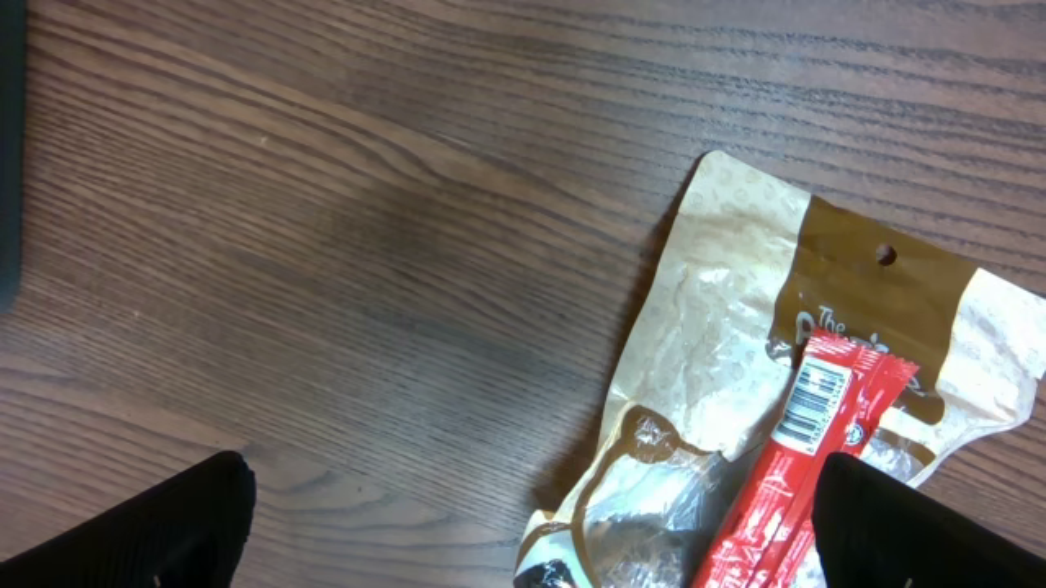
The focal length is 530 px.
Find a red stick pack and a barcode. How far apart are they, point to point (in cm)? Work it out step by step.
Red stick pack: pixel (852, 378), depth: about 17.6 cm
Barcode: pixel (819, 389), depth: about 17.8 cm
Difference across the image: about 1.1 cm
Depth difference = 17.8 - 17.6 = 0.2 cm
Total distance = sqrt(difference across the image^2 + depth difference^2) = sqrt(1.1^2 + 0.2^2) = 1.1 cm
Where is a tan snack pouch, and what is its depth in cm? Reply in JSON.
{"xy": [782, 267], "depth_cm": 19.4}
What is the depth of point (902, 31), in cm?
18.0
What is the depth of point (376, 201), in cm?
21.3
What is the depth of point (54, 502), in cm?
27.1
